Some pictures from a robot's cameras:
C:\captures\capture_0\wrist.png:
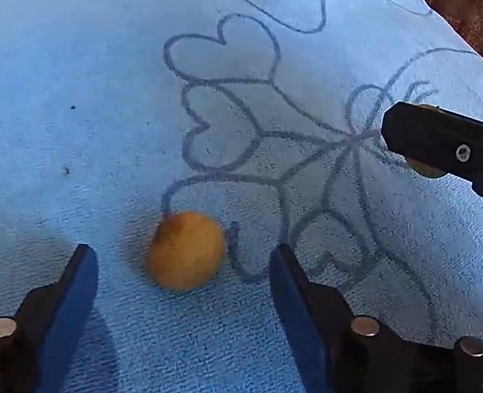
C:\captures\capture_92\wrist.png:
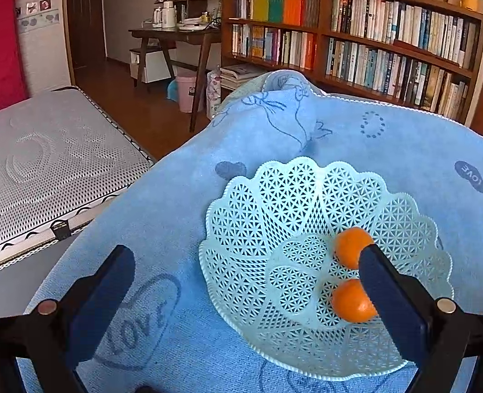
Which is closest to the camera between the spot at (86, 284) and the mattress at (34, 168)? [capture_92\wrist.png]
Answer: It looks like the spot at (86, 284) is nearer.
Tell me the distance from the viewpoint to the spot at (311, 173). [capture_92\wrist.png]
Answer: The spot at (311, 173) sits about 28.4 centimeters away.
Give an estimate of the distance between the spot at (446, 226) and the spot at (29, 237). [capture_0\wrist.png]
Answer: Best guess: 19.0 centimeters.
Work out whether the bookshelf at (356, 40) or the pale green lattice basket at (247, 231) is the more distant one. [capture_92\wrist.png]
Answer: The bookshelf is further.
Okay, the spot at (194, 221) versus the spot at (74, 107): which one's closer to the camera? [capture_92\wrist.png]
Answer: The spot at (194, 221), I think.
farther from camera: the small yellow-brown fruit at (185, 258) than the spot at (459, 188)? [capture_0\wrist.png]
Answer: no
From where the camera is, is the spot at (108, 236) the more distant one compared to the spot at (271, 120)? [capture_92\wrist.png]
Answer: no
